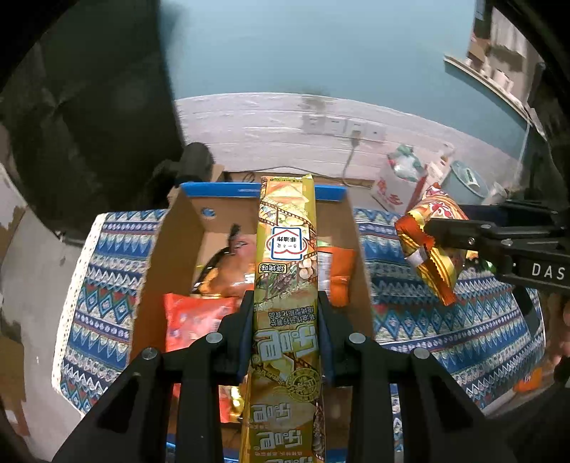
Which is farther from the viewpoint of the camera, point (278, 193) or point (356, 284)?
point (356, 284)

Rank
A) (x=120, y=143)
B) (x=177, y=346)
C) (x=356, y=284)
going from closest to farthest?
(x=177, y=346) < (x=356, y=284) < (x=120, y=143)

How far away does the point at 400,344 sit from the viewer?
0.25m

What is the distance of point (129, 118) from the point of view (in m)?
0.44

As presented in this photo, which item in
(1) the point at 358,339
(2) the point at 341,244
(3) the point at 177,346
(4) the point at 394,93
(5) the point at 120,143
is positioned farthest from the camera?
(4) the point at 394,93

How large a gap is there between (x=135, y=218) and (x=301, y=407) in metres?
0.43

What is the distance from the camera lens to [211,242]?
34.4 cm

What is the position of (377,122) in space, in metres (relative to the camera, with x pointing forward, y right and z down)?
(0.708, 0.364, -0.461)

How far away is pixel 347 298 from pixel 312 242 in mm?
149

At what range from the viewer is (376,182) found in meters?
0.87

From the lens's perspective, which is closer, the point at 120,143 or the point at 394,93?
the point at 120,143

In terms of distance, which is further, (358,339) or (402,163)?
(402,163)

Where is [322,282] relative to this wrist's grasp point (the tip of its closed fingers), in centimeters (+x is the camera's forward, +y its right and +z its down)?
(9.1, 4.0, 0.9)

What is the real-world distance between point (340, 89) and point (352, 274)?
0.70m

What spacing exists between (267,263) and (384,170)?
815 mm

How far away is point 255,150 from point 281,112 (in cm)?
20.5

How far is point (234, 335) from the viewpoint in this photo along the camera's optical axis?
82 millimetres

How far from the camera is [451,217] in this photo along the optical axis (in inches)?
5.91

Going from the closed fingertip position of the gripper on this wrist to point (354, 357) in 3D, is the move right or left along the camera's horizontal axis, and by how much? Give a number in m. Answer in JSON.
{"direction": "right", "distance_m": 0.026}

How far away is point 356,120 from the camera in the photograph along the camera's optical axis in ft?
2.36

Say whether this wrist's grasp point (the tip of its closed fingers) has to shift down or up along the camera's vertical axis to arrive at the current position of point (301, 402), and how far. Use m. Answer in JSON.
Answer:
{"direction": "down", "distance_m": 0.043}

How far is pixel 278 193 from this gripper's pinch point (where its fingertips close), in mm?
64

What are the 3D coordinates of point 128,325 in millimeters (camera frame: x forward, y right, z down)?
(264, -248, 135)

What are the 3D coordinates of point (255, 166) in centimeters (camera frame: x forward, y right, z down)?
(93.1, -12.7, -32.8)

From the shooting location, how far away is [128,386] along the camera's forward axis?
46mm

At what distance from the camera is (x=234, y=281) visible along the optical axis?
0.751 ft

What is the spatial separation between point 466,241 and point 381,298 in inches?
7.50
